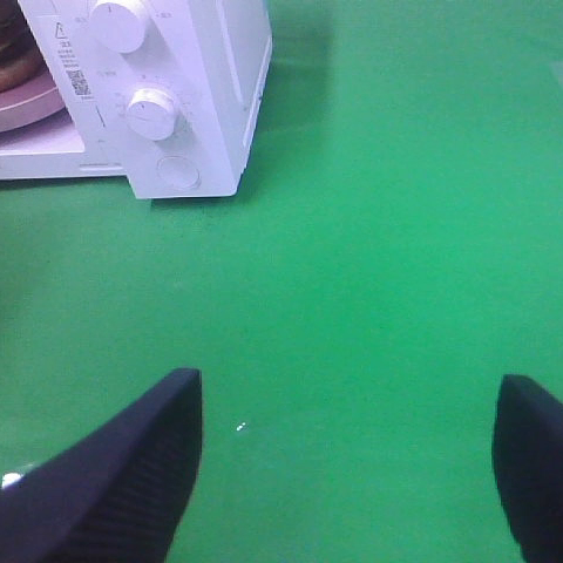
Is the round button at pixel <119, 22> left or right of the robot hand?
left
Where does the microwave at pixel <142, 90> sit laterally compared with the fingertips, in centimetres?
left 15.0 cm
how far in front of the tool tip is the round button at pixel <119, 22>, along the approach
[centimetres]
about 32.5 cm
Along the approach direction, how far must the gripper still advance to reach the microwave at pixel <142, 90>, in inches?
about 14.2 in
